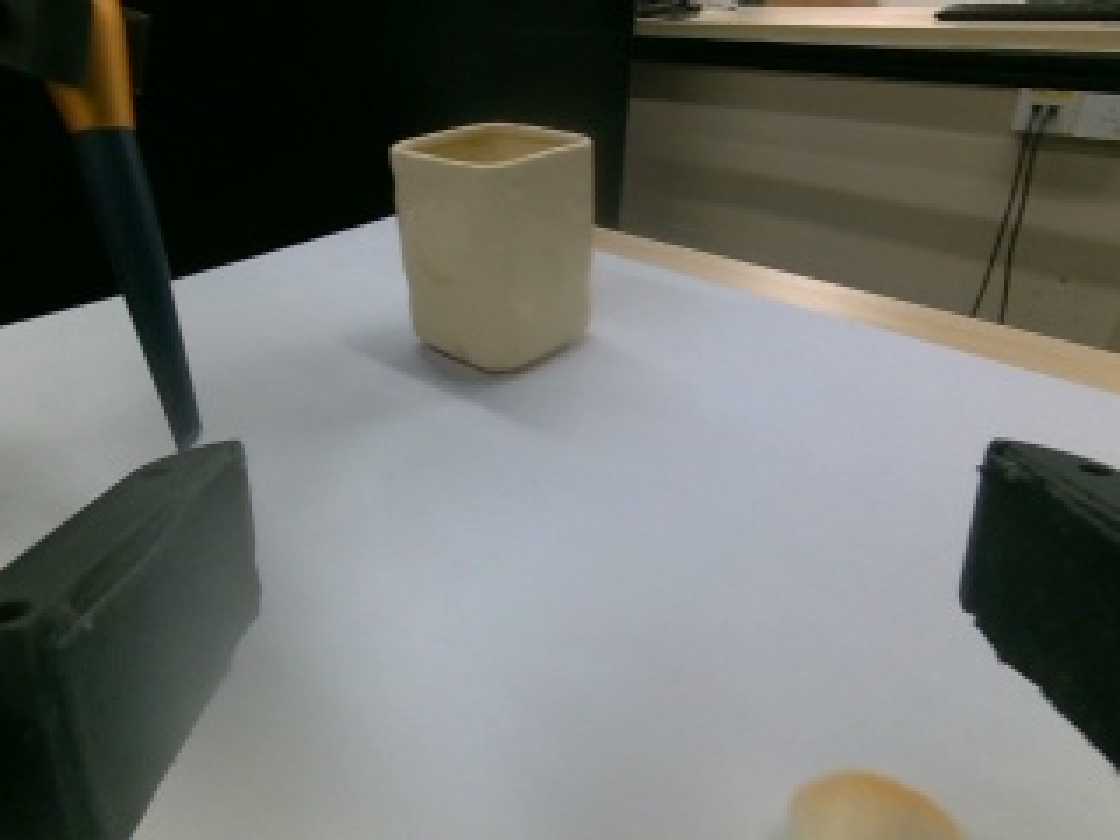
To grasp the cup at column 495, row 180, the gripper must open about 9.5 cm.
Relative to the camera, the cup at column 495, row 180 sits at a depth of 34.0 cm.
